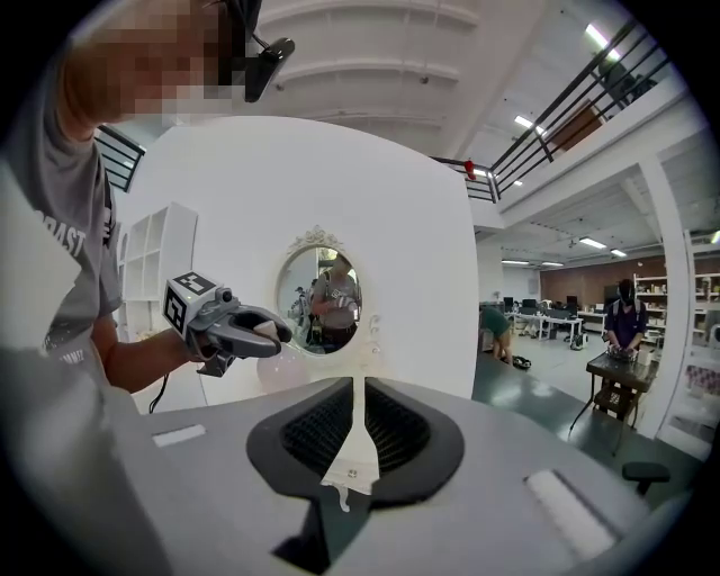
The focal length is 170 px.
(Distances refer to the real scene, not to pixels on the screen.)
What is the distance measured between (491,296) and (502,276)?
64.2 cm

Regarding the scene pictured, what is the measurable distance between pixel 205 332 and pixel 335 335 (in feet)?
2.387

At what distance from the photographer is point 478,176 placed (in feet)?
8.236

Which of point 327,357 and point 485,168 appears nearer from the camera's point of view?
point 327,357

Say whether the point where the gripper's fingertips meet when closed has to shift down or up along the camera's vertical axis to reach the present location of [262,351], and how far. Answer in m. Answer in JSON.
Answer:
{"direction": "down", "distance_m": 0.024}

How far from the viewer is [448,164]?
2.662 m

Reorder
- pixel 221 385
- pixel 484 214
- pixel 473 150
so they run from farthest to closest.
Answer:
pixel 473 150
pixel 484 214
pixel 221 385

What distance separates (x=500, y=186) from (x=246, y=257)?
4080 millimetres

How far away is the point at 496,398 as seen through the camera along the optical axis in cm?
166.6

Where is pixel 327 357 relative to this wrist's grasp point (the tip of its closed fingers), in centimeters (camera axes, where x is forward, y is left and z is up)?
(74.5, 16.6, -30.5)

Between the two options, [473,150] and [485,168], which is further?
[473,150]

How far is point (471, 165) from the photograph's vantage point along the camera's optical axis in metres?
2.378

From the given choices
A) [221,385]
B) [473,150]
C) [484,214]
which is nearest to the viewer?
[221,385]

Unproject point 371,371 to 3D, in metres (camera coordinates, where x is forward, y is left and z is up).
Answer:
(0.839, -0.058, -0.434)

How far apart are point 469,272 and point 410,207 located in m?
0.504

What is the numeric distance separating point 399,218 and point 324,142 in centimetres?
73.5

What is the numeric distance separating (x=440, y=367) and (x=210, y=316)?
3.366 ft

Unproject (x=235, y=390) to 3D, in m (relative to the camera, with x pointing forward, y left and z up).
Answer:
(0.786, 0.745, -0.606)

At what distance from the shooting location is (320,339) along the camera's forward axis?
0.882 meters

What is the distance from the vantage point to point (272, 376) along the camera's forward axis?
0.217 m

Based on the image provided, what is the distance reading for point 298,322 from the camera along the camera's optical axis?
890 mm

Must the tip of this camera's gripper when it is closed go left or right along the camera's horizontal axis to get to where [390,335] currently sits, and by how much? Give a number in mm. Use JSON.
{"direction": "right", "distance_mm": 165}

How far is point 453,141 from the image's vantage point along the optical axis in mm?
3074

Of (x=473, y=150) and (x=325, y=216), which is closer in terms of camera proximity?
(x=325, y=216)

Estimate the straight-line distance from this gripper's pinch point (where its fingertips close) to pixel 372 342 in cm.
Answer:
77.3

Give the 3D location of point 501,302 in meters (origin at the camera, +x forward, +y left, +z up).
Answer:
(3.299, -3.275, -0.298)

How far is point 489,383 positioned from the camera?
2067 mm
